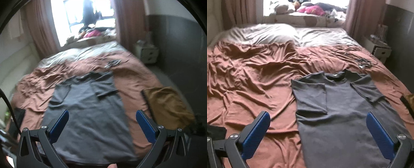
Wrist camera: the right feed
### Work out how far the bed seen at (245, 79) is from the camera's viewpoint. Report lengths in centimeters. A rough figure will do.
61 cm

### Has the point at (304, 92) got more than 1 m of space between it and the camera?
nope

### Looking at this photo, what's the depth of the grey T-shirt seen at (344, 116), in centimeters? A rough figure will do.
50 cm

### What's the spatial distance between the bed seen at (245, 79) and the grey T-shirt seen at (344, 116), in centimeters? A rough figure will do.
58 cm

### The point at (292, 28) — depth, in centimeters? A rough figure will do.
119 cm

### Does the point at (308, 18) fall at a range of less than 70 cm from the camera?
nope

